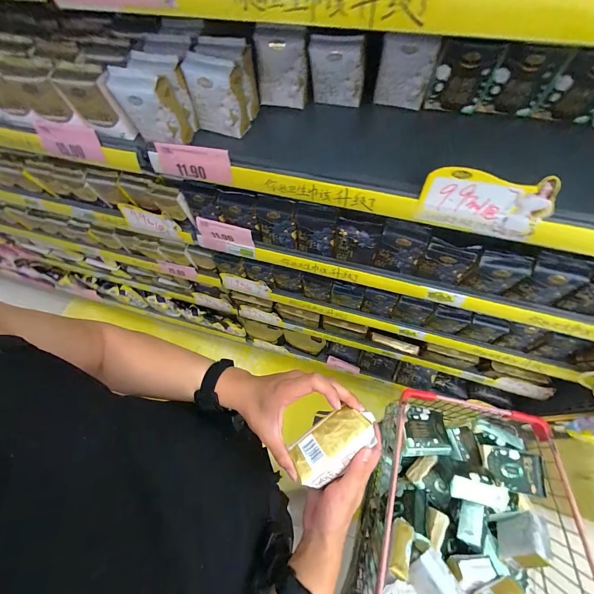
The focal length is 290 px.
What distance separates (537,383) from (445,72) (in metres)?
0.929

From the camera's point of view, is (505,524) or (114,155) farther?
(505,524)

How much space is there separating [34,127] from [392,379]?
1327mm

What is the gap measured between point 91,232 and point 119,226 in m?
0.182

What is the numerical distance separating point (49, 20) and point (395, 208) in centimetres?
68.9

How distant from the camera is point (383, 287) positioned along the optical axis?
702 millimetres

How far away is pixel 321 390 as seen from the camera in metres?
0.330

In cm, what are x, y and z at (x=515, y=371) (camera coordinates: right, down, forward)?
(68.0, 23.1, 90.1)

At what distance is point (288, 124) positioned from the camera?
0.592m

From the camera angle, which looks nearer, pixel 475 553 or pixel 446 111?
pixel 446 111

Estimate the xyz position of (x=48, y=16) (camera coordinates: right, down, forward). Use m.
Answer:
(-0.434, -0.490, 0.506)

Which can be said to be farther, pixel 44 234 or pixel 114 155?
pixel 44 234

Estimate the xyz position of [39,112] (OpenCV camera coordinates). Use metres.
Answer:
(-0.460, -0.331, 0.519)

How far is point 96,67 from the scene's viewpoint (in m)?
0.446

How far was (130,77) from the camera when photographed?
43.3 cm

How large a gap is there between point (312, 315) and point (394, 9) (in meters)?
0.823

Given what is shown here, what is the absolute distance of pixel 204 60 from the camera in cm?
45.8

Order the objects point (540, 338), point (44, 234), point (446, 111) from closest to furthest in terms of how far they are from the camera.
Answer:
1. point (446, 111)
2. point (540, 338)
3. point (44, 234)

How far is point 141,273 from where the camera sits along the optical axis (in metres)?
1.128

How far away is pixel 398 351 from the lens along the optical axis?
1031 mm

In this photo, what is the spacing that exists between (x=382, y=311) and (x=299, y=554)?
61.3cm

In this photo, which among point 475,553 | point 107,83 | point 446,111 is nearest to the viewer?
point 107,83

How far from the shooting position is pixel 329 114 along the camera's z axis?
57.7 centimetres
